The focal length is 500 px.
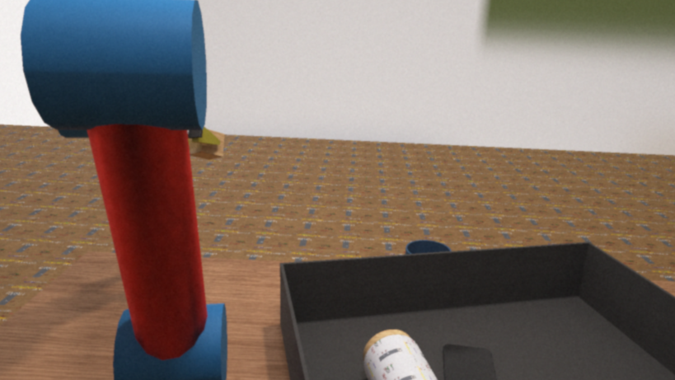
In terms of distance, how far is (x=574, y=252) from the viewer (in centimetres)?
96.6

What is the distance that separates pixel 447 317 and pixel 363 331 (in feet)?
0.538

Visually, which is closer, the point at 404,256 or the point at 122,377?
the point at 122,377

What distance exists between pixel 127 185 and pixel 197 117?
8.6 cm

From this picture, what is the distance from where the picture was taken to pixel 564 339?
2.833 ft

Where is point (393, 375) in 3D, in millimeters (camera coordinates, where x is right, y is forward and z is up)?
(73, 648, -240)

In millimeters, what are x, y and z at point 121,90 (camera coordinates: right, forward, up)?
(-147, 346, 68)

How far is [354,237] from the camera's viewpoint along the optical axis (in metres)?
2.854

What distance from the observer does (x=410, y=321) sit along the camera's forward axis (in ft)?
2.955

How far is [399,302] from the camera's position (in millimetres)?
920

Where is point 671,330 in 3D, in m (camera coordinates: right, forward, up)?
(0.529, 0.785, -0.223)

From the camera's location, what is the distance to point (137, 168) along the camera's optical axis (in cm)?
39.3

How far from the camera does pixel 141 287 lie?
463 millimetres

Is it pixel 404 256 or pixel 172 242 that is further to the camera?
pixel 404 256

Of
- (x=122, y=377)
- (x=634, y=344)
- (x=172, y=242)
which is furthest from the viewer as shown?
(x=634, y=344)

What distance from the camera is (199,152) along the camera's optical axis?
2.973 feet

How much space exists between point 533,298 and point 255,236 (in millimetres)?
2037

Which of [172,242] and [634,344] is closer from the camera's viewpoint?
[172,242]

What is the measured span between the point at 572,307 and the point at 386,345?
0.465m

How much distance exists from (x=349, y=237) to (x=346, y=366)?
2.072 metres

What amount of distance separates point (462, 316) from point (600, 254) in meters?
0.286

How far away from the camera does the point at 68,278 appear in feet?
3.340

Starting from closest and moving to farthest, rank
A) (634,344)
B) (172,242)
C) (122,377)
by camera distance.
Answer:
(172,242) → (122,377) → (634,344)
